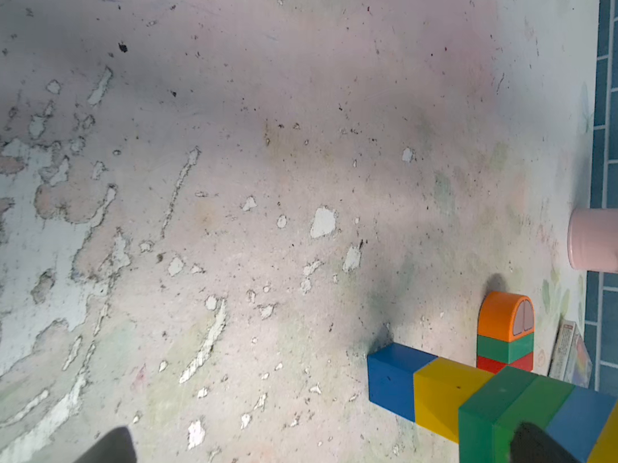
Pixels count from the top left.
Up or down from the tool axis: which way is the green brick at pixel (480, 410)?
Down.
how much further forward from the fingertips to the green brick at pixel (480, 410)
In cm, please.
7.7 cm.
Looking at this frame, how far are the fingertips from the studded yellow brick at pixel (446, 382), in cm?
16.5 cm.
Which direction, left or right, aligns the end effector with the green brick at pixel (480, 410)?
Right.
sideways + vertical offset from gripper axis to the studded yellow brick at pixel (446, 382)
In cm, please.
Right: 7.5 cm, down: 10.4 cm.
